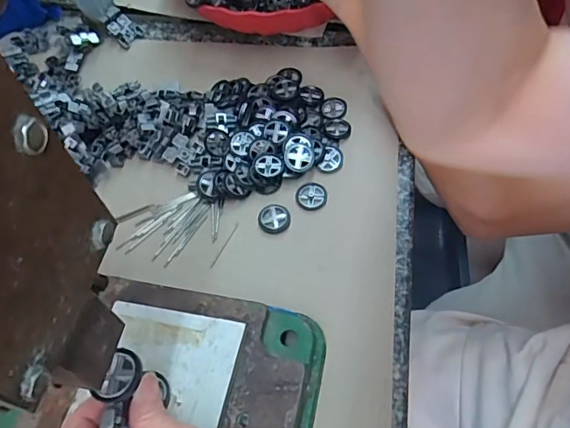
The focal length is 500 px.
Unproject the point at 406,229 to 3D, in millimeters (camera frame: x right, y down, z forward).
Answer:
(104, 13, 419)

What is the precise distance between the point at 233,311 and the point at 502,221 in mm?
257

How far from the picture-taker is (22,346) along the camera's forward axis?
163mm

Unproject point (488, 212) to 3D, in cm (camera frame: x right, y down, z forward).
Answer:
(18.3, -0.2, 43.8)

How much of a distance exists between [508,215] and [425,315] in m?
0.174

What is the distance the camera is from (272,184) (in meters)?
0.449

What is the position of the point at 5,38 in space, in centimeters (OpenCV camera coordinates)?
(-32.3, -20.3, 58.7)

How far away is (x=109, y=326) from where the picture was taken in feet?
0.752

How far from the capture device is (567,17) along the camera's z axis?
1.335ft

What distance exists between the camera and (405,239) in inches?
16.32

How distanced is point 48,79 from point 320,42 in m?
0.295

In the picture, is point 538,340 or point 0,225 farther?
point 538,340

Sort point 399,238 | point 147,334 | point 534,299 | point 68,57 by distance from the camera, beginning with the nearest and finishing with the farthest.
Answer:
point 147,334
point 399,238
point 68,57
point 534,299

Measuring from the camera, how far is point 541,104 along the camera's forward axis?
234mm

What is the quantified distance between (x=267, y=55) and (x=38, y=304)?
43.9cm

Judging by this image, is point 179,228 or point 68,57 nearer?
point 179,228

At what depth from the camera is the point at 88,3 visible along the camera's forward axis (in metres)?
0.552

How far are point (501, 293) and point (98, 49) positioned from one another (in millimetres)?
679

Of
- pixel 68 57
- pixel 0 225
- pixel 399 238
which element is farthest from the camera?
pixel 68 57

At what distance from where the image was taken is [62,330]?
0.597 feet

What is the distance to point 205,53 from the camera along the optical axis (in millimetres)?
560

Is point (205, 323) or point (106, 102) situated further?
point (106, 102)

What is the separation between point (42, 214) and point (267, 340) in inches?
8.52
